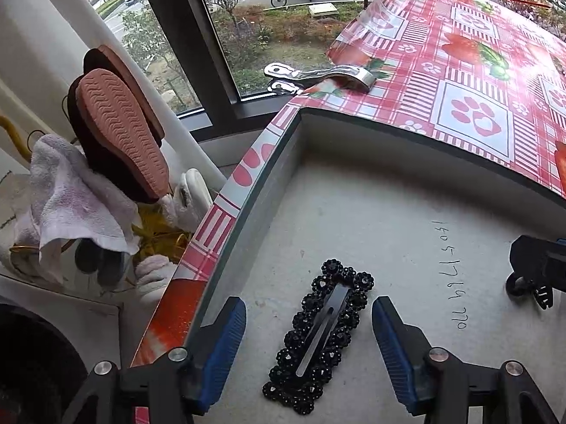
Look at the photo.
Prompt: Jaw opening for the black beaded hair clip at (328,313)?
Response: About 2.8 centimetres

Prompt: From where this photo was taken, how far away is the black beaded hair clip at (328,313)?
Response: About 12.9 centimetres

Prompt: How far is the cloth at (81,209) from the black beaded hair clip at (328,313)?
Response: About 34.3 centimetres

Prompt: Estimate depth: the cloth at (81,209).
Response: About 26.1 centimetres

